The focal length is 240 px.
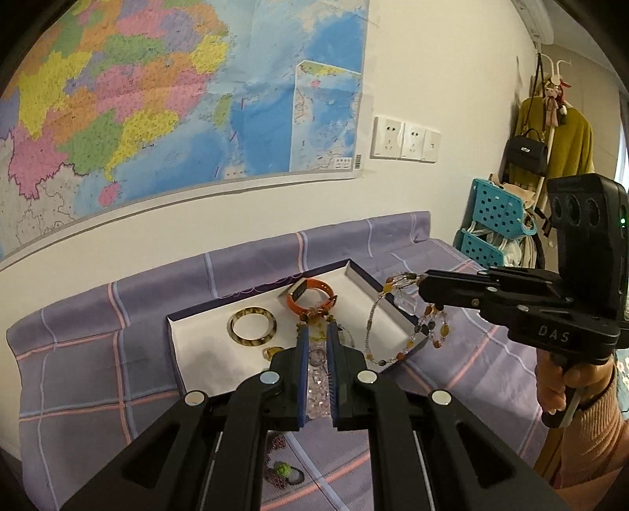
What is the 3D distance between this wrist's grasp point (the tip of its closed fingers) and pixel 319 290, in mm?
246

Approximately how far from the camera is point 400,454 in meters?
0.045

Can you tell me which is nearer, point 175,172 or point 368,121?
point 175,172

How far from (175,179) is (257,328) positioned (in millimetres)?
235

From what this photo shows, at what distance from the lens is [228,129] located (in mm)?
276

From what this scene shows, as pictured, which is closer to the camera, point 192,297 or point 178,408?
point 178,408

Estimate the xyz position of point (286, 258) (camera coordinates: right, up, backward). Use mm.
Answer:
(-51, 23, -427)

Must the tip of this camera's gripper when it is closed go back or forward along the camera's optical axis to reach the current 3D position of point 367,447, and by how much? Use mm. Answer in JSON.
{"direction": "forward", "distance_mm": 63}

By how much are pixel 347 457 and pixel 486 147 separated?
1048 mm

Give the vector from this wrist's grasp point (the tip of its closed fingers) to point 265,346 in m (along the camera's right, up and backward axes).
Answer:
(-0.062, -0.058, -0.154)

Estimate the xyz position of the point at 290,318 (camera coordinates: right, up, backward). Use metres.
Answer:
(-0.034, -0.065, -0.324)

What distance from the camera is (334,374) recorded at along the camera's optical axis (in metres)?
0.083

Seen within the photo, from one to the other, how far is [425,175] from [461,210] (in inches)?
14.18

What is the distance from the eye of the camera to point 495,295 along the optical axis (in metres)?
0.112

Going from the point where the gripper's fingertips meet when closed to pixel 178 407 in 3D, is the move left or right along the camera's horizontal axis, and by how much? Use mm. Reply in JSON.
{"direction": "left", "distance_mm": 44}

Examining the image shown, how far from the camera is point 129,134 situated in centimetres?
20.0

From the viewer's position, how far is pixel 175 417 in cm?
5.6

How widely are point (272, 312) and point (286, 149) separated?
24.9 centimetres

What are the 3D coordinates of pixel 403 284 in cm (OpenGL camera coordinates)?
(6.3, -0.9, -16.4)

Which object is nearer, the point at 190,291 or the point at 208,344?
the point at 208,344

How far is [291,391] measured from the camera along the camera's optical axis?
76 mm

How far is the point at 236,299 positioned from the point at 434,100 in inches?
24.41

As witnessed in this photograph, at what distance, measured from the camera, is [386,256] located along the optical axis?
1.536 feet

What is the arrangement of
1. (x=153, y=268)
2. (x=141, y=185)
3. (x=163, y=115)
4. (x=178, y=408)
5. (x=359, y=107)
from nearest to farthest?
(x=178, y=408)
(x=163, y=115)
(x=141, y=185)
(x=153, y=268)
(x=359, y=107)

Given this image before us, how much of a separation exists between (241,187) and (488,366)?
45.9 centimetres

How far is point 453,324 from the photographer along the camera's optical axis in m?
0.336

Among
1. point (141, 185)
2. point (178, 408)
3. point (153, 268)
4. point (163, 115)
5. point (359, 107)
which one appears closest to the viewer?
point (178, 408)
